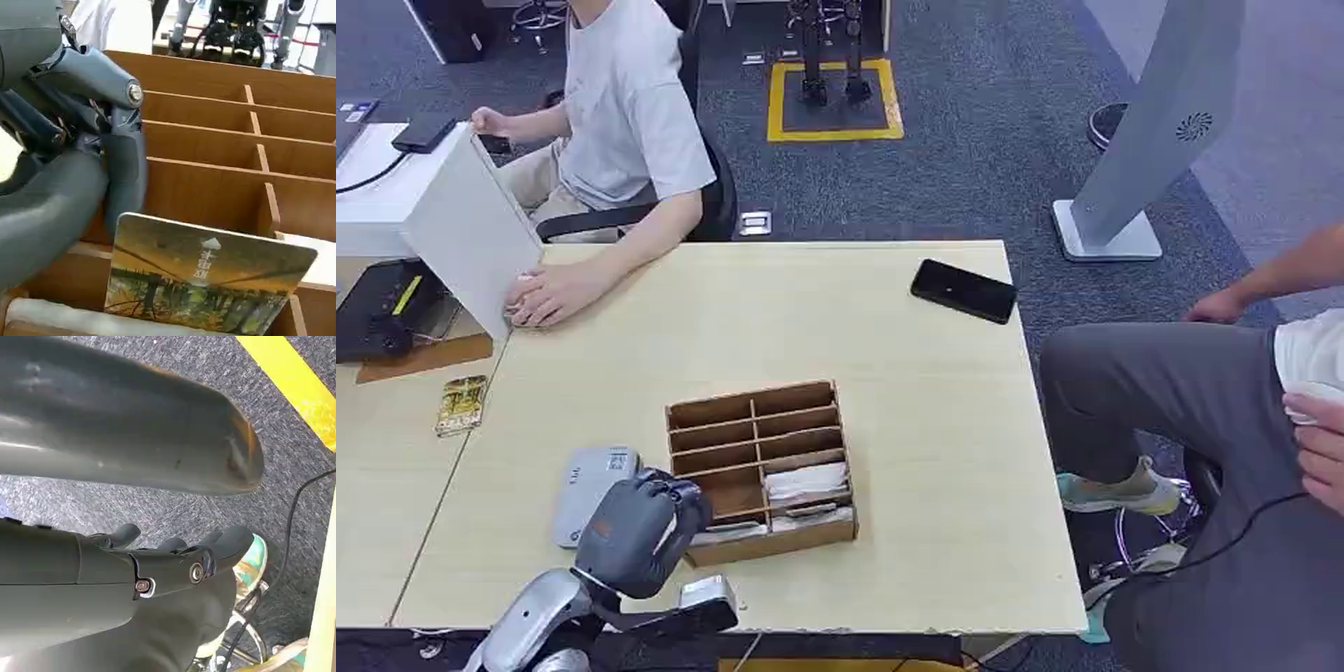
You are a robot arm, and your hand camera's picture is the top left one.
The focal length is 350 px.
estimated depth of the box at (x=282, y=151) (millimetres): 177
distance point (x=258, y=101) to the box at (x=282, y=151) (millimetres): 47
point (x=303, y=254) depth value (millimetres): 96
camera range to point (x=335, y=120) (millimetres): 192
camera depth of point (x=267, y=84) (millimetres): 209
